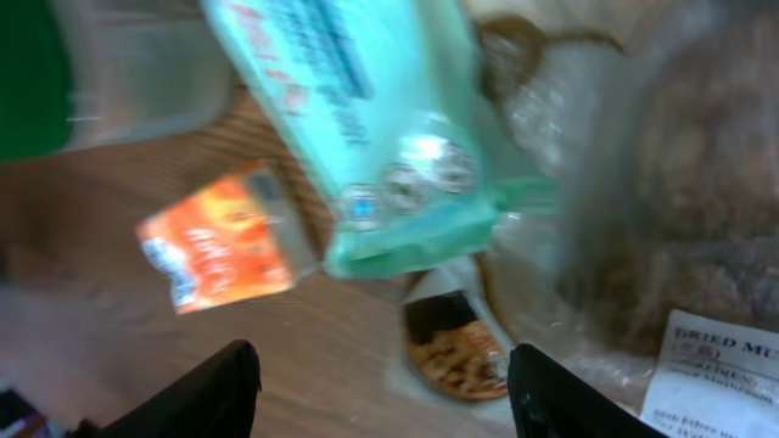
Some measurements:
With the origin at the small orange packet seen at (223, 242) and x increasing to the right in the image, is the teal wipes packet seen at (360, 67)'s x coordinate positive or negative?

positive

Is the claim 'the lid is not on the right side of the photo' correct?

yes

Seen from the camera, in which direction would pushing the small orange packet seen at (223, 242) sideways first bring it nearer to the lid: right or left?

left

Would the camera flash's light be stronger by the time it reached the lid than at the small orange packet seen at (223, 242)?

yes

